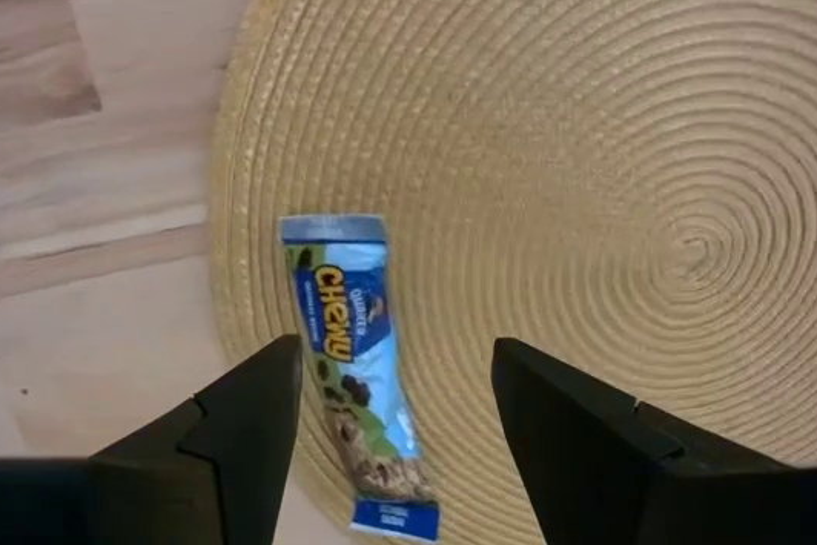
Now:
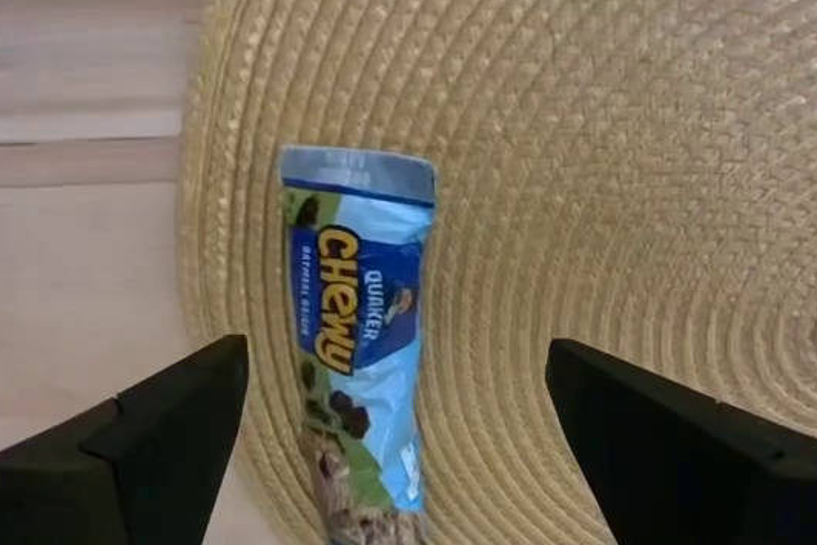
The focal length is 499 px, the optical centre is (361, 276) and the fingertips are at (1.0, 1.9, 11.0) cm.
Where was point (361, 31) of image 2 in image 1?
[319, 137]
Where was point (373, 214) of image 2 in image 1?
[349, 253]
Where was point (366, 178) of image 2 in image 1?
[339, 231]
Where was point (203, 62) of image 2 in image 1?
[218, 172]
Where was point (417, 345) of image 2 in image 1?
[393, 335]
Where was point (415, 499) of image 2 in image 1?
[413, 448]
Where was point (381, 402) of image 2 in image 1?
[376, 377]
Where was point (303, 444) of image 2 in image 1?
[326, 423]
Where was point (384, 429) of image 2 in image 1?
[382, 397]
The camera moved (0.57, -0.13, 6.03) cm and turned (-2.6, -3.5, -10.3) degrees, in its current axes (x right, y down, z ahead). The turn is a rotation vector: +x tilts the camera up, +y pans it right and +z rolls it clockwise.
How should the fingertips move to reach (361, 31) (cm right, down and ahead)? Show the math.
Match in image 1: (319, 137)
Lens distortion: small
With the camera's turn undone = (319, 137) rotated by (2.6, 3.5, 10.3) degrees = (377, 110)
Parallax in y = 110 - 31 = 79 px
Pixels from centre = 110 - 276 = -166 px
Depth = (focal length * move down - pixels from centre * move ahead) / parallax = (499 * (-0.13) - (-166) * 6.03) / 79 = (-64.87 - (-1000.98)) / 79 = 936.11 / 79 = 11.8 cm
Right of the camera = (x - centre x) * depth / focal length = (361 - 361) * 11.8 / 499 = 0.0 cm
Down from the camera = (y - centre y) * depth / focal length = (31 - 276) * 11.8 / 499 = -5.8 cm
Offset = (right, down, depth) - fingertips = (0.0, -5.8, 11.8) - (1.0, 1.9, 11.0) = (-1.0, -7.7, 0.8) cm
Between the fingers? no
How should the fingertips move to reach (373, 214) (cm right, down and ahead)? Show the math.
Match in image 1: (349, 253)
Lens distortion: small
With the camera's turn undone = (349, 253) rotated by (2.6, 3.5, 10.3) degrees = (386, 231)
Parallax in y = 231 - 214 = 17 px
Pixels from centre = 231 - 276 = -45 px
Depth = (focal length * move down - pixels from centre * move ahead) / parallax = (499 * (-0.13) - (-45) * 6.03) / 17 = (-64.87 - (-271.35)) / 17 = 206.48 / 17 = 12.1 cm
Right of the camera = (x - centre x) * depth / focal length = (373 - 361) * 12.1 / 499 = 0.3 cm
Down from the camera = (y - centre y) * depth / focal length = (214 - 276) * 12.1 / 499 = -1.5 cm
Offset = (right, down, depth) - fingertips = (0.3, -1.5, 12.1) - (1.0, 1.9, 11.0) = (-0.7, -3.4, 1.1) cm
Between the fingers? no
